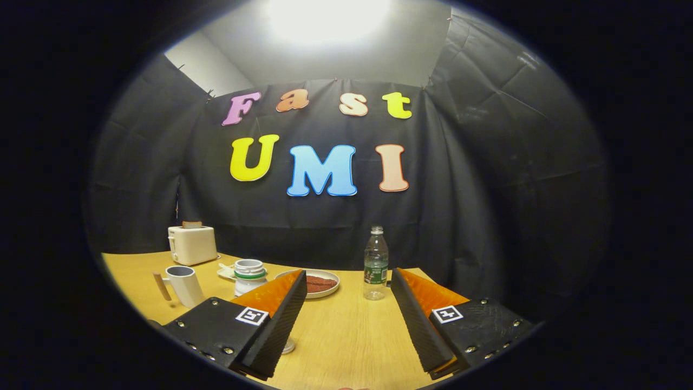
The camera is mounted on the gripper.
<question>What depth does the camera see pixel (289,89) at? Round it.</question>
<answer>Approximately 104 centimeters.</answer>
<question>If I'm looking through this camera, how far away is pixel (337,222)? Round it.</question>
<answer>Around 92 centimeters.</answer>
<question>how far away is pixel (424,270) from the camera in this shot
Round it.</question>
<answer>Its depth is about 87 centimeters.</answer>
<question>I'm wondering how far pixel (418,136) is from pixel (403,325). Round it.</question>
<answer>approx 109 centimeters</answer>
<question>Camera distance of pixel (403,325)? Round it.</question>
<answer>Around 27 centimeters.</answer>
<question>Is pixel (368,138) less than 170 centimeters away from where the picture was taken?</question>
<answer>yes</answer>
